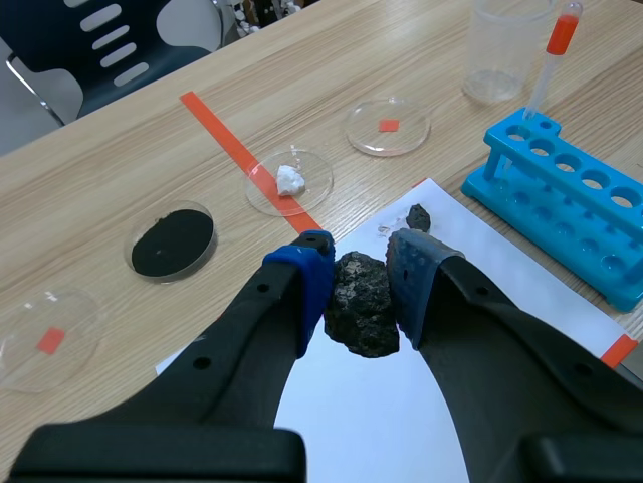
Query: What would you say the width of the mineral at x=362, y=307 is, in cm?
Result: 2
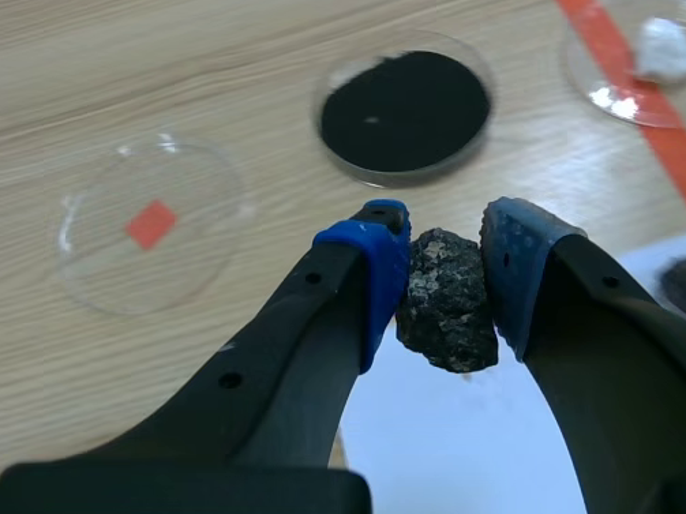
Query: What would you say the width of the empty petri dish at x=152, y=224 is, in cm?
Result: 9
